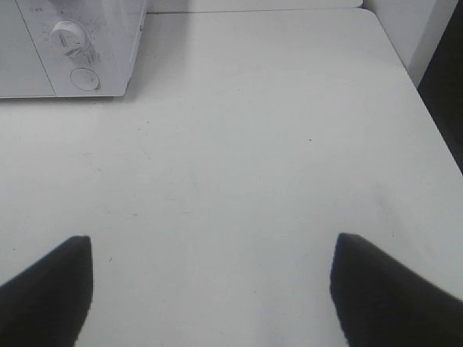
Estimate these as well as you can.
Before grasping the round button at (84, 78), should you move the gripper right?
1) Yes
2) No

2

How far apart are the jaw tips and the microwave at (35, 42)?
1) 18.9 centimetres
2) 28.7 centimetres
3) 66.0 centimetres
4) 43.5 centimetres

4

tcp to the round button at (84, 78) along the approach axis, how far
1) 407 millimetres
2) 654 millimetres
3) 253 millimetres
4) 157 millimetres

1

